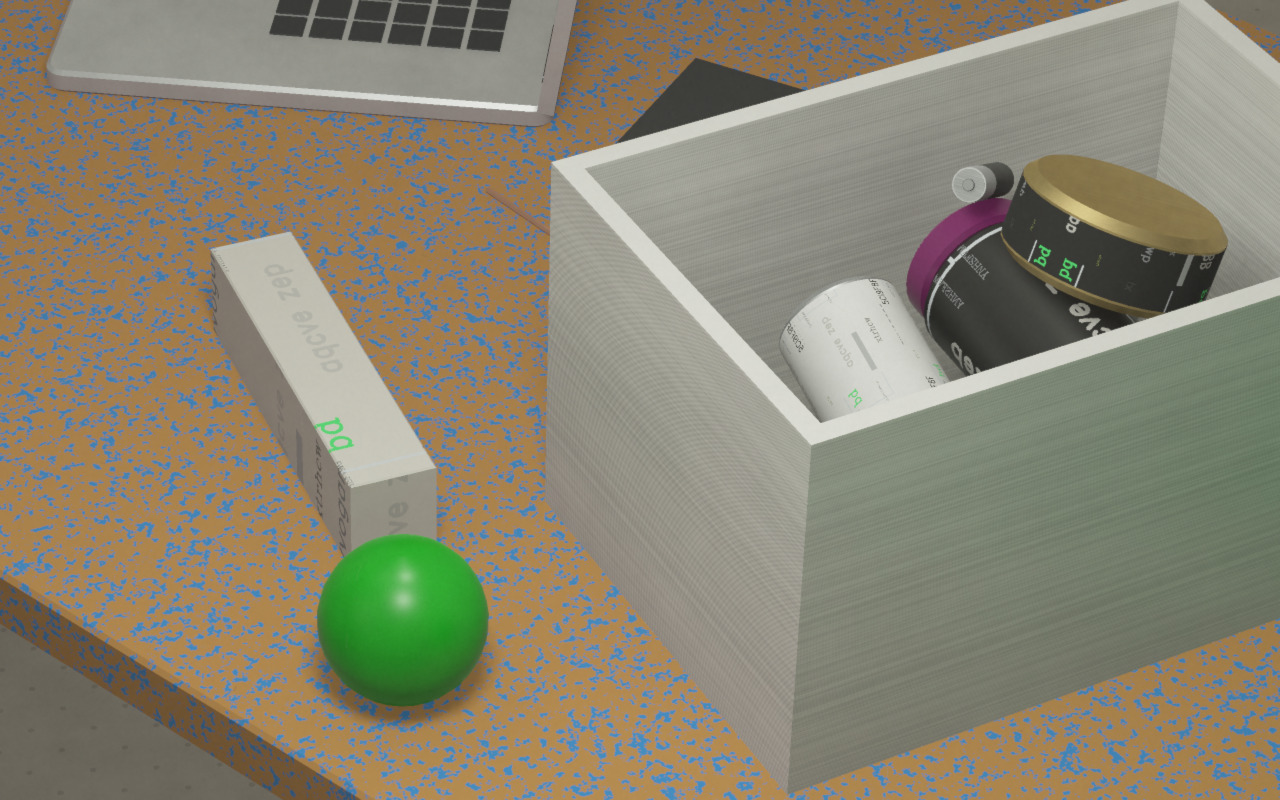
Measure the battery at (982, 182) to the can at (1113, 236), straight line. A rough figure will do. Spell it out.

Eight centimetres.

Measure the box at (320, 393) to the point at (1234, 13), straight line. A rough figure will do. Spell it out.

One hundred sixty-one centimetres.

Measure the point at (851, 761) to the ball at (402, 620), straight line. A rough figure will do. Spell it out.

Eighteen centimetres.

Measure the point at (1059, 280) to the point at (1023, 22), straight line. A rough figure will do. Spell it out.

Forty-five centimetres.

Measure the point at (384, 17) to the point at (419, 320), straight line. A rough figure will do. Spell it out.

Twenty-three centimetres.

does the box at (320, 393) sit further than 380 centimetres away from the lens
(yes/no)

No.

